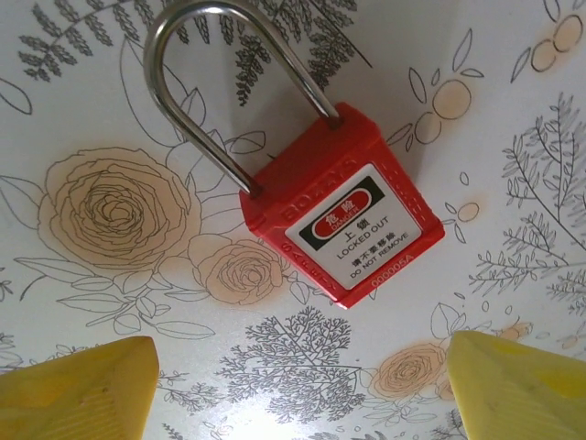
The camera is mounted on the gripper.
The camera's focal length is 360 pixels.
Considering the padlock and the shackle, the object farther from the gripper's fingertips is the shackle.
Toward the white label seen at column 361, row 225, the padlock seen at column 334, row 203 needs a camera-frame move of 0.8 centimetres right, 0.5 centimetres down and 0.5 centimetres forward.
